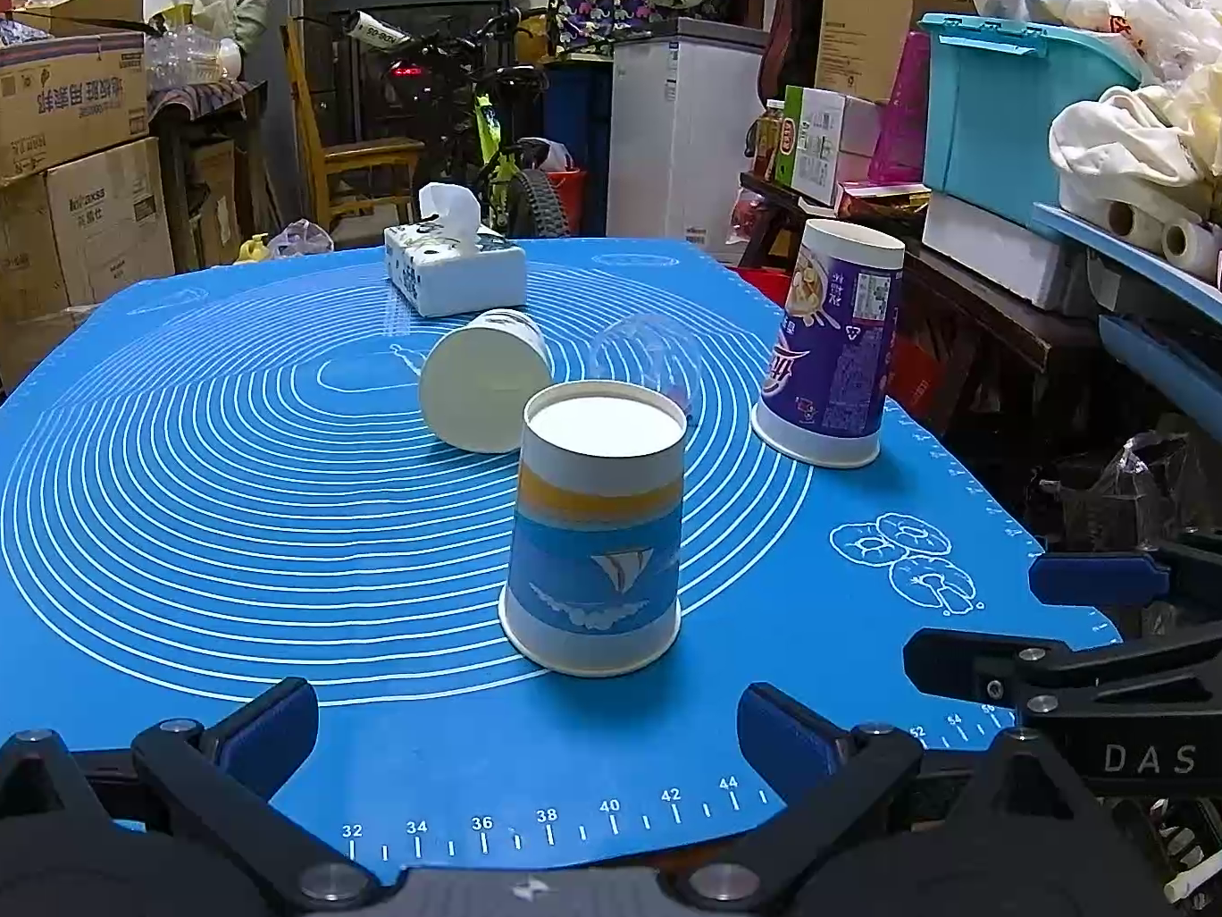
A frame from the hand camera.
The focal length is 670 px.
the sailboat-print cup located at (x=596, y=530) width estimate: 2.1 in
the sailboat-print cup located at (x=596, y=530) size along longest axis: 4.0 in
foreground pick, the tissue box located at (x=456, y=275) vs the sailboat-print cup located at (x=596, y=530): the sailboat-print cup
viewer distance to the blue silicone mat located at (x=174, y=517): 11.7 in
